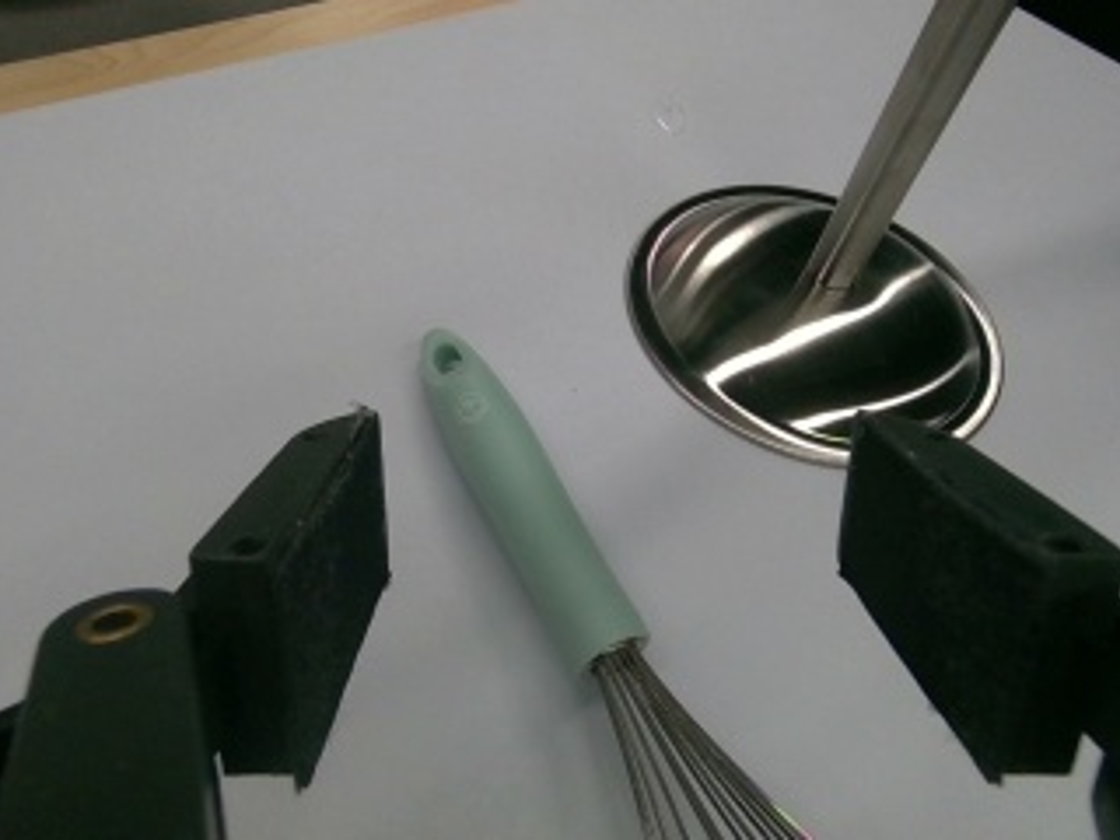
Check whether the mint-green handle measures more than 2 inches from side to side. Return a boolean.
false
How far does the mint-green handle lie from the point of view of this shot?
7 inches
